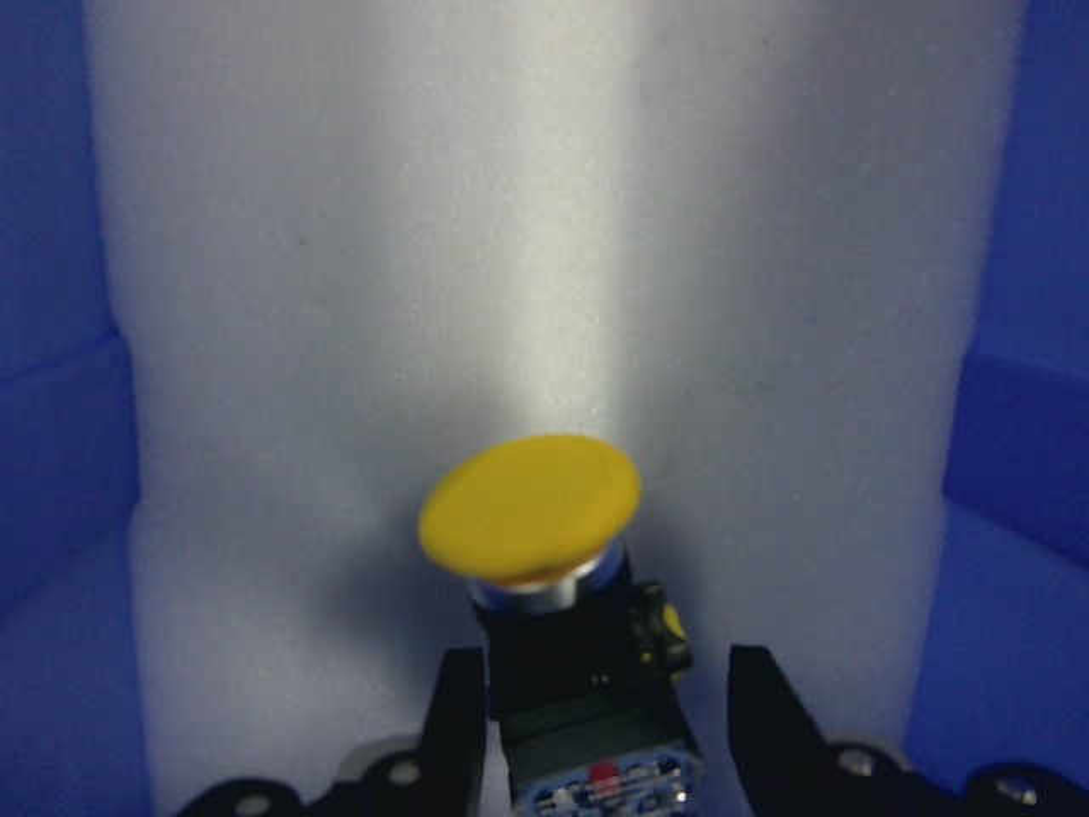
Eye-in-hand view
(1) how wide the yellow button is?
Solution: 1.6 in
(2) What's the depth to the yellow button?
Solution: 5.6 in
